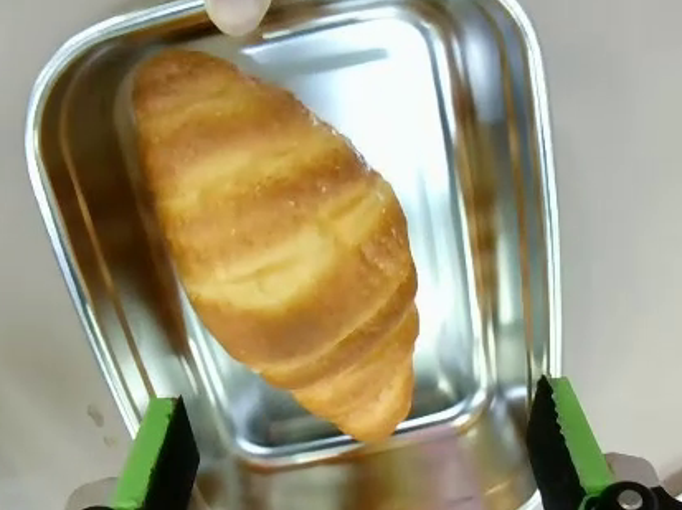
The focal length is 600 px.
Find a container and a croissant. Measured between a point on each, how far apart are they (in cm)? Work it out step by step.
Container: pixel (512, 170), depth ≈ 16.2 cm
Croissant: pixel (276, 253), depth ≈ 15.7 cm
Gap in the image plane ≈ 7.0 cm
Depth gap = 16.2 - 15.7 = 0.5 cm
Straight-line distance = √(gap in the image plane² + depth gap²) = √(7.0² + 0.5²) = 7.0 cm
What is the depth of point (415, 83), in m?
0.183
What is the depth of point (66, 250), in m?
0.143
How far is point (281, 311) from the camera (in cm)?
16.2
